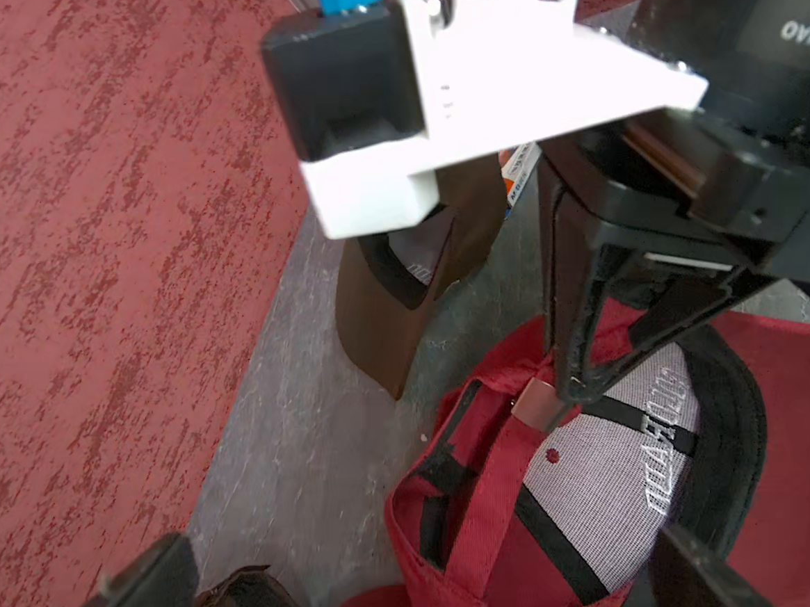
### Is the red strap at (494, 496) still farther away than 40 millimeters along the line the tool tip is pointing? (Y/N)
Y.

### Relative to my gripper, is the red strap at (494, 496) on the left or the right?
right

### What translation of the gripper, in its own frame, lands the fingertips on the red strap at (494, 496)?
30 millimeters right, 71 millimeters down, 73 millimeters forward.

